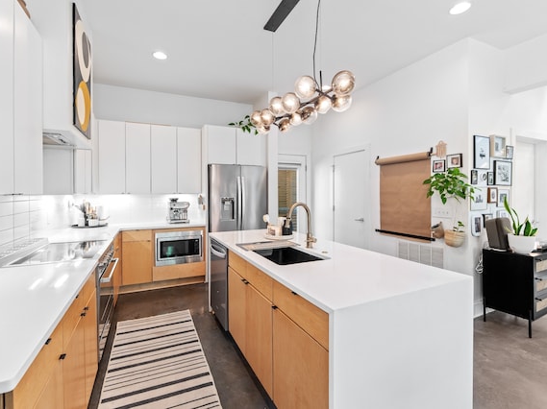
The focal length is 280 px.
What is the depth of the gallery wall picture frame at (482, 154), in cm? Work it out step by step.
Opposite edges: (481, 135), (481, 169)
Actual span: about 36.2 cm
Span in pixels = 169 - 135 = 34 px
Depth = focal length * actual span / span in pixels = 280 * 36.2 / 34 = 298.1 cm
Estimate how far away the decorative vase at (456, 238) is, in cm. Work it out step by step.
Opposite edges: (443, 238), (465, 238)
Actual span: about 23.4 cm
Span in pixels = 465 - 443 = 22 px
Depth = focal length * actual span / span in pixels = 280 * 23.4 / 22 = 297.8 cm
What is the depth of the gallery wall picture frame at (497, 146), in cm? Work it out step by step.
Opposite edges: (497, 135), (497, 158)
Actual span: about 25.0 cm
Span in pixels = 158 - 135 = 23 px
Depth = focal length * actual span / span in pixels = 280 * 25.0 / 23 = 304.3 cm
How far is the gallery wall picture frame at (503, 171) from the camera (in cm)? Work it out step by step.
Opposite edges: (502, 160), (502, 185)
Actual span: about 29.4 cm
Span in pixels = 185 - 160 = 25 px
Depth = focal length * actual span / span in pixels = 280 * 29.4 / 25 = 329.3 cm
